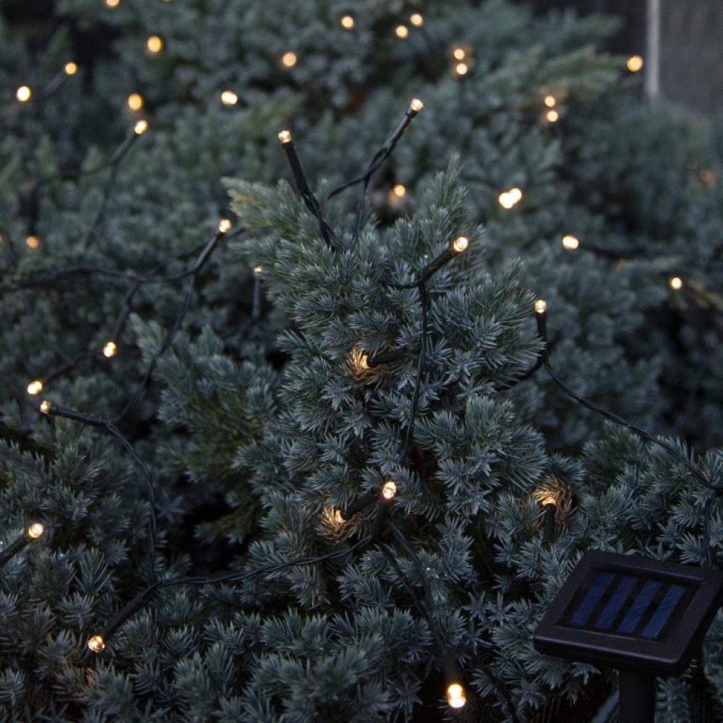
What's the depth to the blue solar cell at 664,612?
The depth is 97.8 cm.

